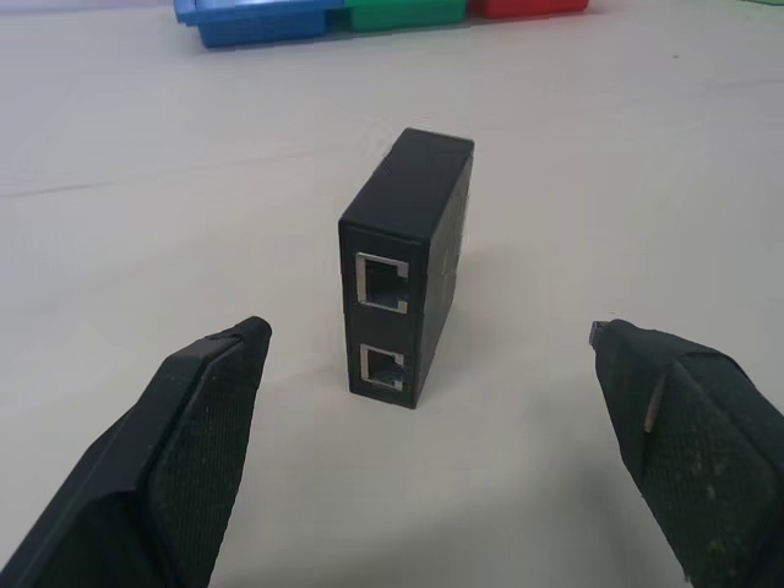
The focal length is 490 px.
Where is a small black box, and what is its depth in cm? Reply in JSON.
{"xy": [401, 227], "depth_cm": 10.4}
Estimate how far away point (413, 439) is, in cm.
12.9
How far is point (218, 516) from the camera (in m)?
0.074
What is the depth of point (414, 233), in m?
0.104
